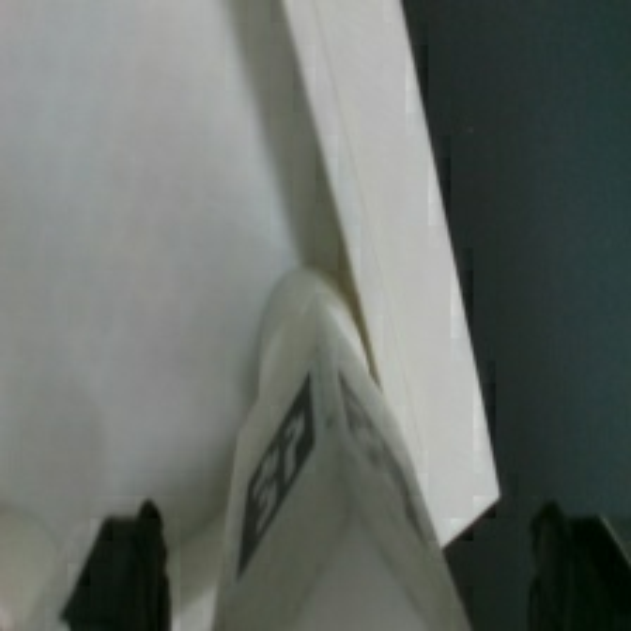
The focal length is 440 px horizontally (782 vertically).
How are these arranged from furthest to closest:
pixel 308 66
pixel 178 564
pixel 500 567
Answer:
pixel 500 567, pixel 178 564, pixel 308 66

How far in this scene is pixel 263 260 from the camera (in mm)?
150

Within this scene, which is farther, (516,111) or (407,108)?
(516,111)

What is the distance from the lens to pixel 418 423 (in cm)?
13.6

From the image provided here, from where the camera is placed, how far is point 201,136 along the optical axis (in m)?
0.141

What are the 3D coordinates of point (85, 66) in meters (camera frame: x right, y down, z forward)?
(-0.071, -0.042, 0.135)

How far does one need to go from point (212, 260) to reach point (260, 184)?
0.022 metres

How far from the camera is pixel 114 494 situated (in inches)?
6.30

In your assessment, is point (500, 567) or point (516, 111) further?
point (500, 567)

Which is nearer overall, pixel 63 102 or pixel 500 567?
pixel 63 102

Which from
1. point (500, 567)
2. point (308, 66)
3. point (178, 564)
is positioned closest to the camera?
point (308, 66)

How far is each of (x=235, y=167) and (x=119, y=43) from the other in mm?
39

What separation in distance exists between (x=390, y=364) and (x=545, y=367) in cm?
7.5

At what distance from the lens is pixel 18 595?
14.2 cm

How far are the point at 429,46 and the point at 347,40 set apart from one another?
0.139ft

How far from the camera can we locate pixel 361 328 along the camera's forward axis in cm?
13.5

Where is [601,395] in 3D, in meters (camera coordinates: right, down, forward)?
(0.110, 0.019, 0.174)

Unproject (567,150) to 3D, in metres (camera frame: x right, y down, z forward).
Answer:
(0.087, -0.032, 0.156)

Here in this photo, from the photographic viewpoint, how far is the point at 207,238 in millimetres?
147

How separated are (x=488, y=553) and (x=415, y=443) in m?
0.067

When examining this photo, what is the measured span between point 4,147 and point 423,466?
0.463 ft

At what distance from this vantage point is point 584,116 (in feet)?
0.509

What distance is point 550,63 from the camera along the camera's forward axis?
0.151 m
